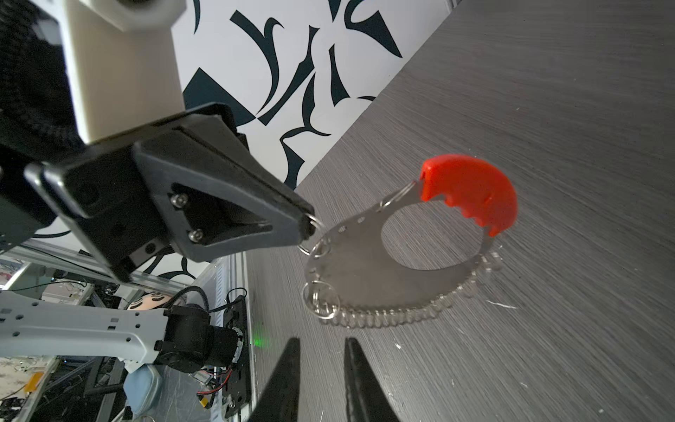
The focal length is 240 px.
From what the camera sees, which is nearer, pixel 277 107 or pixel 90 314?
pixel 90 314

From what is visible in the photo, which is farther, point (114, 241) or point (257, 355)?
point (257, 355)

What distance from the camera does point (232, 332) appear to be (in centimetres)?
45.4

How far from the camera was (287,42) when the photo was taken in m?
0.478

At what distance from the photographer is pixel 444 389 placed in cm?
23.3

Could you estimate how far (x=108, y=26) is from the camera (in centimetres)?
9.2

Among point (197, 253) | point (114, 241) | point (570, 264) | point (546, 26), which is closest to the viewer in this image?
point (114, 241)

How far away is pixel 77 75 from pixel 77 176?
0.038 metres

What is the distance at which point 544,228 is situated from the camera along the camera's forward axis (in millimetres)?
234

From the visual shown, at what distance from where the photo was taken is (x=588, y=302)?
0.195 metres

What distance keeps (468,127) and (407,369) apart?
12.28 inches

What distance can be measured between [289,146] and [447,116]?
36.7 cm

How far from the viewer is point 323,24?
18.87 inches

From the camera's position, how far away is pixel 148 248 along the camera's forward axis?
12.7 centimetres

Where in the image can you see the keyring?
[364, 269]

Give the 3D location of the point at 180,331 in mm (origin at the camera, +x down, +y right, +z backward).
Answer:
(179, -230, -382)

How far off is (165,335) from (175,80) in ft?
1.265

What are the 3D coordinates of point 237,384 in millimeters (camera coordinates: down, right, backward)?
(283, -149, -418)
